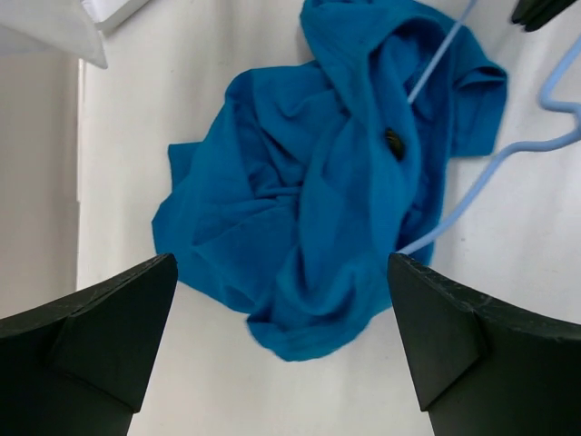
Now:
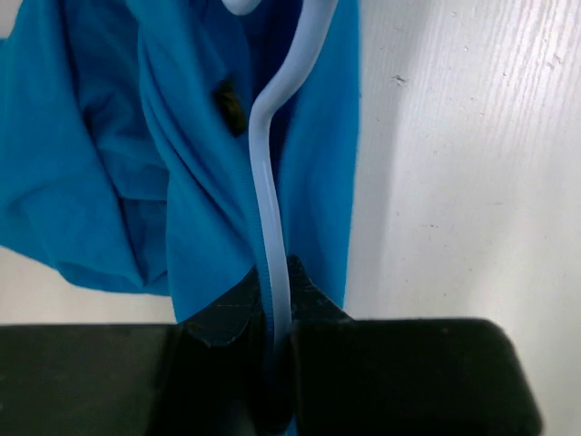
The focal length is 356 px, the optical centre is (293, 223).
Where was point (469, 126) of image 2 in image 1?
out of view
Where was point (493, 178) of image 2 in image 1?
out of view
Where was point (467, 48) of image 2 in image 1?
out of view
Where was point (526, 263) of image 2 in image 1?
out of view
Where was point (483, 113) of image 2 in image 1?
out of view
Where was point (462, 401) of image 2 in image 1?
on the gripper
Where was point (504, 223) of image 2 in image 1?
out of view
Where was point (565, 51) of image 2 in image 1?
out of view
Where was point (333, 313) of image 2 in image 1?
on the gripper
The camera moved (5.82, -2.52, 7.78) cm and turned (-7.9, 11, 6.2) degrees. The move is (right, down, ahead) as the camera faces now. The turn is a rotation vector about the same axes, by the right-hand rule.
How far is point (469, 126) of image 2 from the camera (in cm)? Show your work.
In image 1: out of view, so can't triangulate
Depth ≈ 22.5 cm
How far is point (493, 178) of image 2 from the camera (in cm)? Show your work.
In image 1: out of view, so can't triangulate
Depth ≈ 23.0 cm
